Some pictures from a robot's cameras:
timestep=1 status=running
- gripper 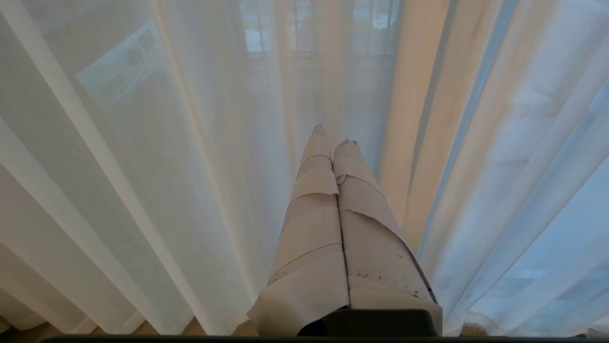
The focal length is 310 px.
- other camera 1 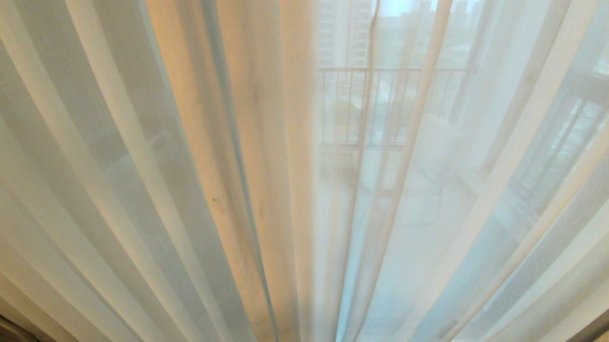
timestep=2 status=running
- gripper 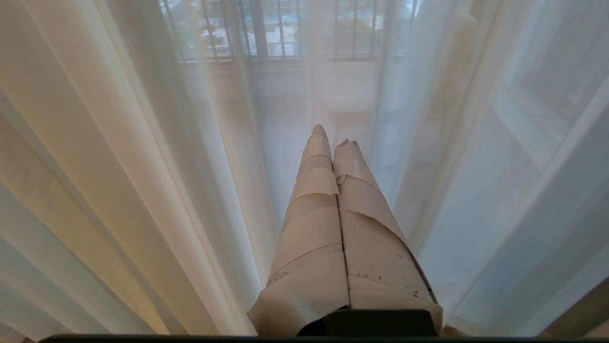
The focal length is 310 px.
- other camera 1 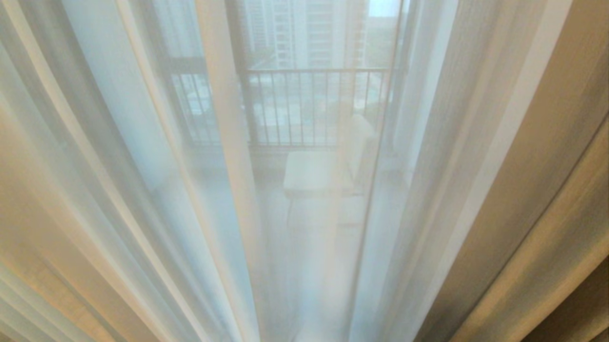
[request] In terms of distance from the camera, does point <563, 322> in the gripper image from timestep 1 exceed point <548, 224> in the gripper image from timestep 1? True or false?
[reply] true
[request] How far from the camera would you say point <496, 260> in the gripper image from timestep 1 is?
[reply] 36 inches
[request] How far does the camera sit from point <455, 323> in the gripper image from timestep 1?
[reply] 42 inches
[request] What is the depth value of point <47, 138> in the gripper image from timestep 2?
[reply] 19 inches
